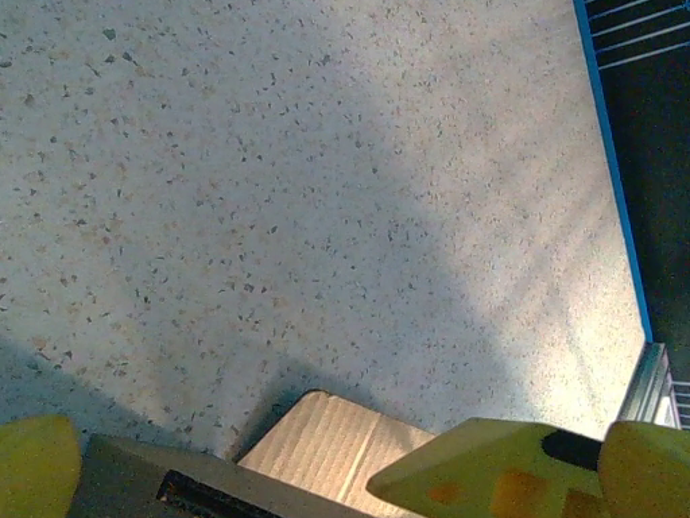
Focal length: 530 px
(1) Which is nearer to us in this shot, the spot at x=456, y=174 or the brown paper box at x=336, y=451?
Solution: the brown paper box at x=336, y=451
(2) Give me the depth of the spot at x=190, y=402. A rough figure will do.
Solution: 0.19 m
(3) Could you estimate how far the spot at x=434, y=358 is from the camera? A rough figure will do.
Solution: 0.31 m
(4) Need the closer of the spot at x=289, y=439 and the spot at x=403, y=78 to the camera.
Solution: the spot at x=289, y=439
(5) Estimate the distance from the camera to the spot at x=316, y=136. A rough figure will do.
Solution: 0.25 m
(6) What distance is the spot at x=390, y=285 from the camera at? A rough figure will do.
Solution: 0.28 m
